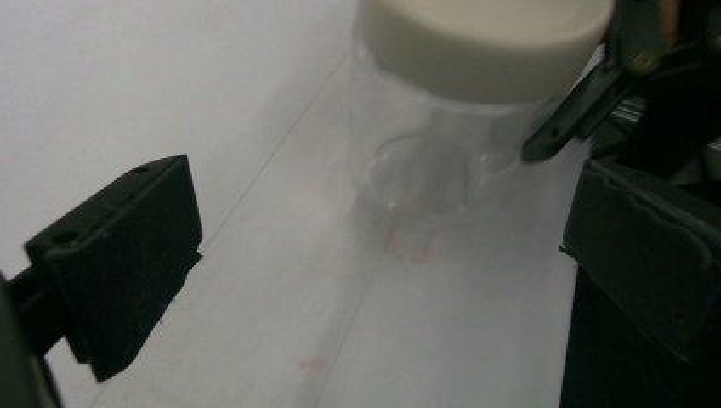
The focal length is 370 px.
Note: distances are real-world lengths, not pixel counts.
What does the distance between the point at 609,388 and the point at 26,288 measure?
224 millimetres

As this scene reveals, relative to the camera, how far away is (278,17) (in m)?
0.323

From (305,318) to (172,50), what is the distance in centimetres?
24.2

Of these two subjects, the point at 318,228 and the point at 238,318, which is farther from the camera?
the point at 318,228

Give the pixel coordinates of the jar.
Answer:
(434, 145)

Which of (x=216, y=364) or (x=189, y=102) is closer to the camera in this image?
(x=216, y=364)

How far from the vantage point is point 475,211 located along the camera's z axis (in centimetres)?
23.3

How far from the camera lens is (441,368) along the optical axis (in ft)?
0.604

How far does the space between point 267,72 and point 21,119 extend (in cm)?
16.8

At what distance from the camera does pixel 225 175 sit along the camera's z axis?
23.4cm

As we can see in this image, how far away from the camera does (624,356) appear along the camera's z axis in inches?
7.21

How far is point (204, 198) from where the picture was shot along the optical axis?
224mm

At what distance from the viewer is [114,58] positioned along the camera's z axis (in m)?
0.284

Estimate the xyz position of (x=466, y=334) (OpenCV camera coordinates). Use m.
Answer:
(0.056, 0.068, 0.194)

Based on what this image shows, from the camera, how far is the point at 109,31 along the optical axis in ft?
0.989

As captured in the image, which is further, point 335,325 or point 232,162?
point 232,162

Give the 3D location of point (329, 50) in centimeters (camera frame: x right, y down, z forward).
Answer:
(-2.6, -12.8, 30.5)
